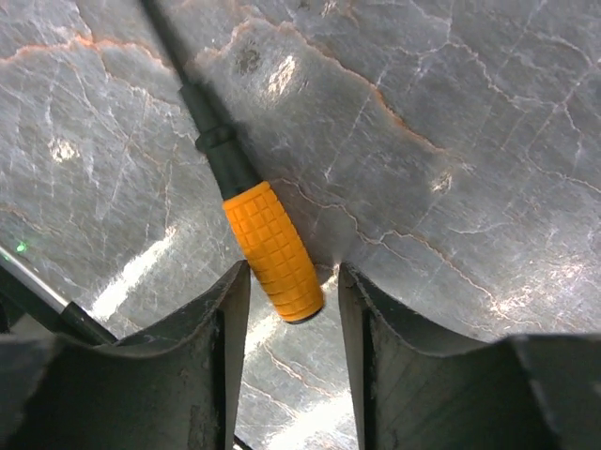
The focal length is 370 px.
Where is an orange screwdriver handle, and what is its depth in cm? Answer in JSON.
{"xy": [274, 250], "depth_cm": 13.7}
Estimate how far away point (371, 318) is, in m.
0.090
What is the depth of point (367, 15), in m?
0.116
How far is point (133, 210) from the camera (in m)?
0.165
